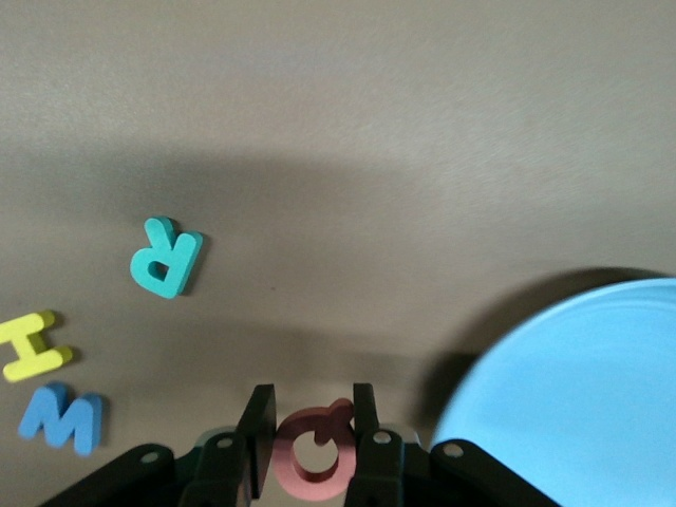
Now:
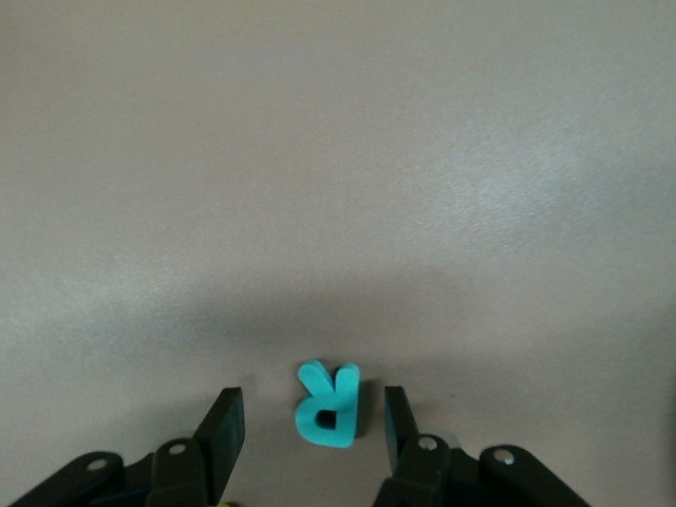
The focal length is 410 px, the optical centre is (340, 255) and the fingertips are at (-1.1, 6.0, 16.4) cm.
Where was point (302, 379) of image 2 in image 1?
[147, 230]
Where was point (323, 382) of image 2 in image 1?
[165, 239]
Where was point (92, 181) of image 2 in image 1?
out of view
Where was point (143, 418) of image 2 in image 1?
out of view
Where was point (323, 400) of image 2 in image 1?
[160, 254]
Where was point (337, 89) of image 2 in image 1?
out of view
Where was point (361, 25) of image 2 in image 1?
out of view
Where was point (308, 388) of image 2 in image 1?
[151, 239]
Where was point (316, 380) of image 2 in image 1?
[159, 234]
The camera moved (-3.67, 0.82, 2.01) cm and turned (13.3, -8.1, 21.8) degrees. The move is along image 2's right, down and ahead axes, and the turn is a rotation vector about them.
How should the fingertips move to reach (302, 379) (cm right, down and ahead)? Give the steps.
Same point in image 1: (147, 230)
Lens distortion: small
Without the rotation = (147, 230) rotated by (-13.3, 8.1, -21.8) degrees = (230, 384)
Shift in x = 230 - 302 = -72 px
Pixels from centre = 230 - 340 = -110 px
Depth = (focal length · move right - pixels from centre · move ahead) / shift = (410 · (-3.67) - (-110) · 2.01) / (-72) = (-1504.7 - (-221.1)) / (-72) = -1283.6 / (-72) = 17.8 cm
Right of the camera = (x - centre x) · depth / focal length = (302 - 340) · 17.8 / 410 = -1.6 cm
Down from the camera = (y - centre y) · depth / focal length = (379 - 255) · 17.8 / 410 = 5.4 cm
From the fingertips = (right, down, depth) - fingertips = (-1.6, 5.4, 17.8) - (-1.1, 6.0, 16.4) = (-0.5, -0.6, 1.4) cm
Would the fingertips close on that exact spot? maybe
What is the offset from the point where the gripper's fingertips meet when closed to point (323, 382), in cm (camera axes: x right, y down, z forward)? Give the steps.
Same point in image 1: (165, 239)
Lens distortion: small
Without the rotation = (165, 239) rotated by (-13.3, 8.1, -21.8) degrees = (248, 387)
Shift in x = 248 - 323 = -75 px
Pixels from centre = 248 - 340 = -92 px
Depth = (focal length · move right - pixels from centre · move ahead) / shift = (410 · (-3.67) - (-92) · 2.01) / (-75) = (-1504.7 - (-184.92)) / (-75) = -1319.78 / (-75) = 17.6 cm
Right of the camera = (x - centre x) · depth / focal length = (323 - 340) · 17.6 / 410 = -0.7 cm
Down from the camera = (y - centre y) · depth / focal length = (382 - 255) · 17.6 / 410 = 5.5 cm
From the fingertips = (right, down, depth) - fingertips = (-0.7, 5.5, 17.6) - (-1.1, 6.0, 16.4) = (0.4, -0.5, 1.2) cm
Would the fingertips close on that exact spot? maybe
